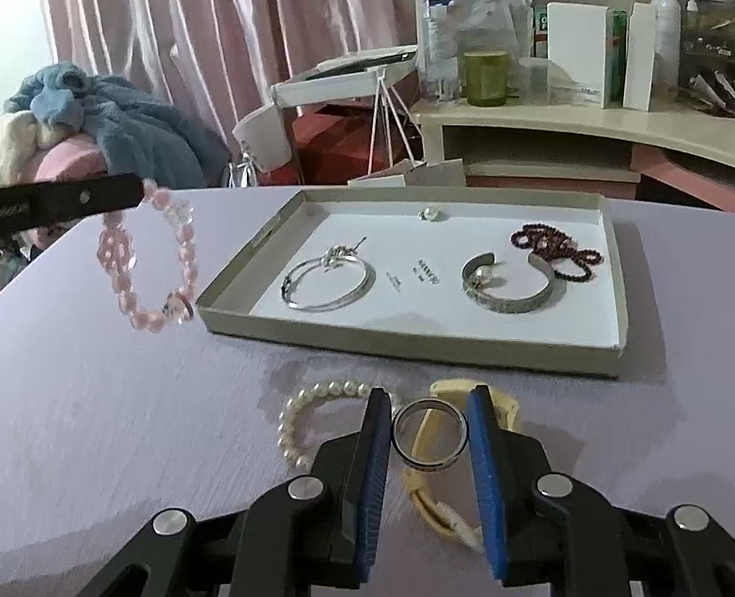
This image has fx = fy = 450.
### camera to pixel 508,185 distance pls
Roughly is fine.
75 cm

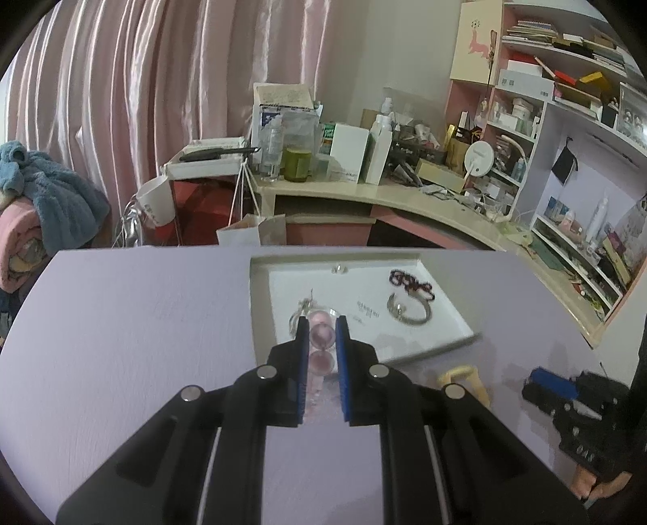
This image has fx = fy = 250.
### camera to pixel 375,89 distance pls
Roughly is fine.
89 cm

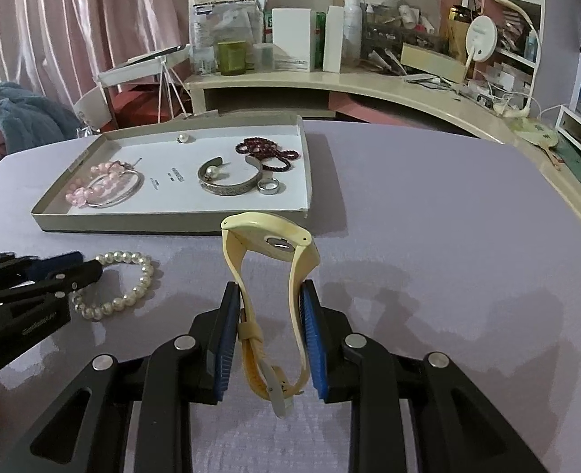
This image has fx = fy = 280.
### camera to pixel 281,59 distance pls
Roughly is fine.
66 cm

